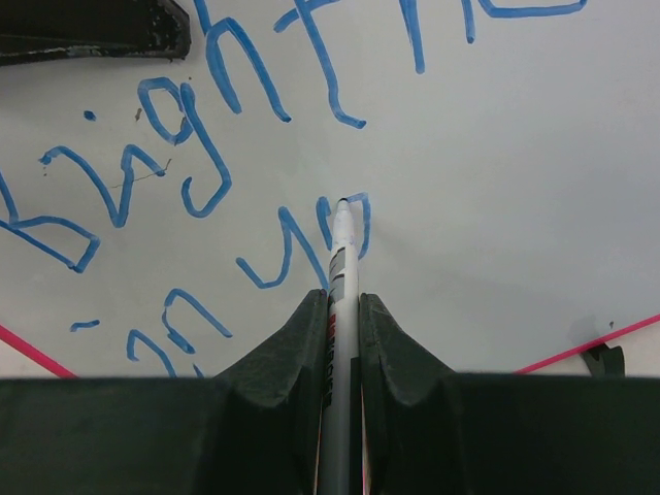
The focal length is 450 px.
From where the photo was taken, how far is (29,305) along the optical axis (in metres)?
0.186

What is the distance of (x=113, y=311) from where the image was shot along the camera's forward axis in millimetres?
195

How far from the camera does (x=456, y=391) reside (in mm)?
32

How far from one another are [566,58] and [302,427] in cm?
15.9

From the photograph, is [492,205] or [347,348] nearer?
[347,348]

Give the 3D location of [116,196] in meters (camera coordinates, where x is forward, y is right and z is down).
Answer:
(0.161, -0.075, -0.018)

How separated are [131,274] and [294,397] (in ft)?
0.470

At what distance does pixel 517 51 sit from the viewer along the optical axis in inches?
5.94

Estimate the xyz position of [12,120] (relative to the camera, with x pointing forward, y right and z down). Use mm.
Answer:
(140, -97, -39)

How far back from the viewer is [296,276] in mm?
199

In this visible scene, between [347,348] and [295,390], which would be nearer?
[295,390]

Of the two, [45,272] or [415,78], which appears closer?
[415,78]

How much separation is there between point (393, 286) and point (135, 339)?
0.121m

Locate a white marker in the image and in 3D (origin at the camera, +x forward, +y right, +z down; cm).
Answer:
(343, 248), at (15.2, 0.5, 0.0)

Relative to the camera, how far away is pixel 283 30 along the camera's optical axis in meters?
0.136

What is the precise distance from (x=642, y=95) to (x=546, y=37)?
5.4 cm

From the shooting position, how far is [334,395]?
0.321ft

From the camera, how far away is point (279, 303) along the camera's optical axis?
20.8 cm
